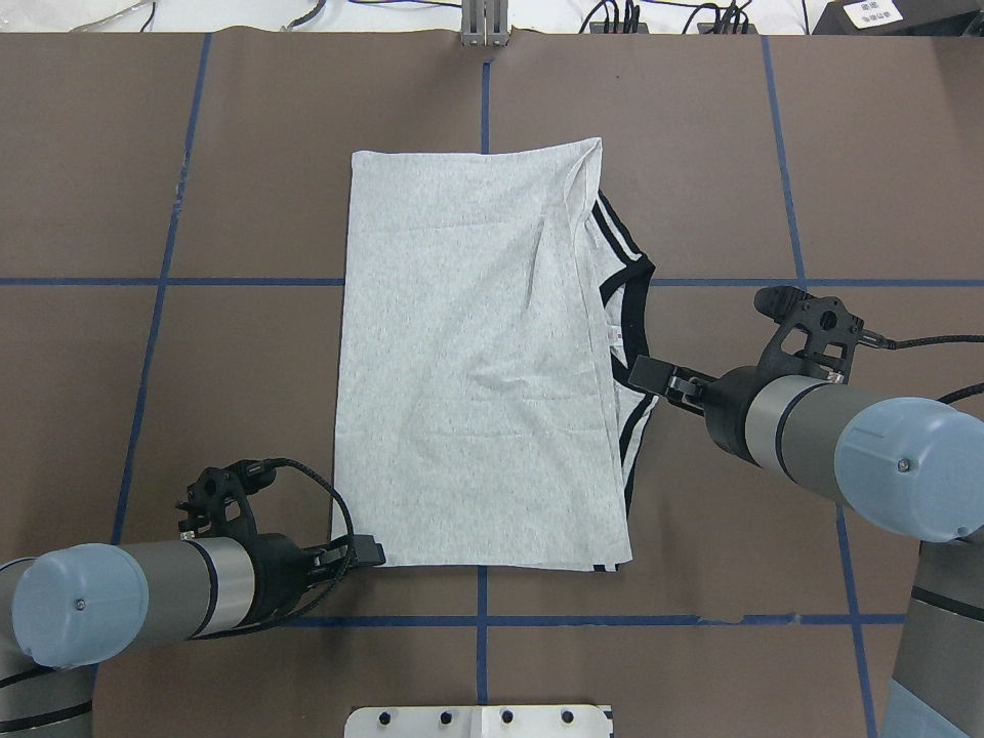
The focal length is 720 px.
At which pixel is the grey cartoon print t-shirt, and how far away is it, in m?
(488, 420), 0.827 m
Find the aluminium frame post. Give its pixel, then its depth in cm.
(483, 23), 99.2 cm
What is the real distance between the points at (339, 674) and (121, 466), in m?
0.344
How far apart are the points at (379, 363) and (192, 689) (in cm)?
39.3
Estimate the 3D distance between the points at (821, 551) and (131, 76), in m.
1.095
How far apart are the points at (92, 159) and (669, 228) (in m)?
0.769
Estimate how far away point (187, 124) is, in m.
0.980
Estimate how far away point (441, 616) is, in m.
0.760
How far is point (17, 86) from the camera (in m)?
0.991
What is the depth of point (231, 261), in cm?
90.2
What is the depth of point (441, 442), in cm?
82.0
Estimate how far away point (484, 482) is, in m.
0.797
